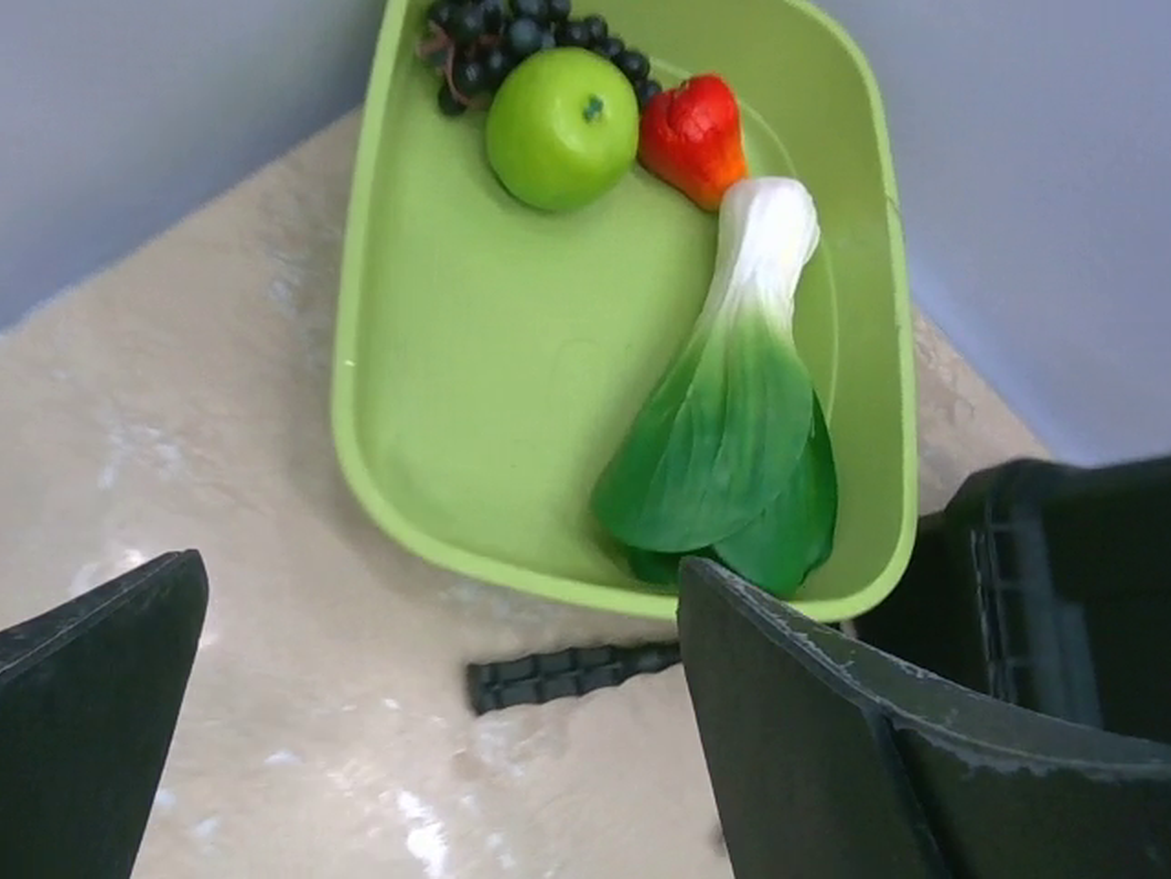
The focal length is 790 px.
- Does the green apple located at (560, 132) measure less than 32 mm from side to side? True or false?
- false
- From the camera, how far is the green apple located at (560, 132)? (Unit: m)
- about 0.388 m
